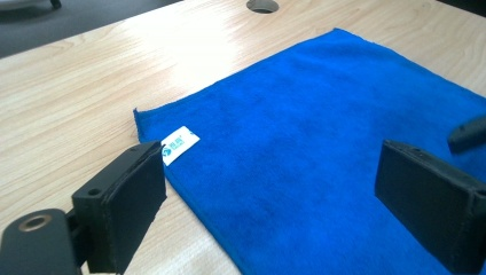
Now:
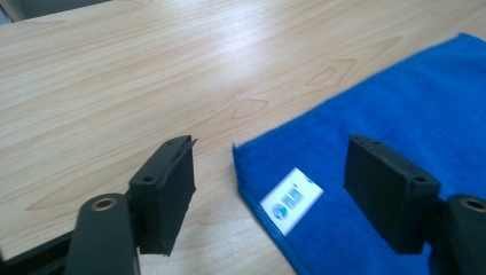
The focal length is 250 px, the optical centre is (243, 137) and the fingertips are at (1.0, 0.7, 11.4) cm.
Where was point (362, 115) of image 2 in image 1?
[244, 91]
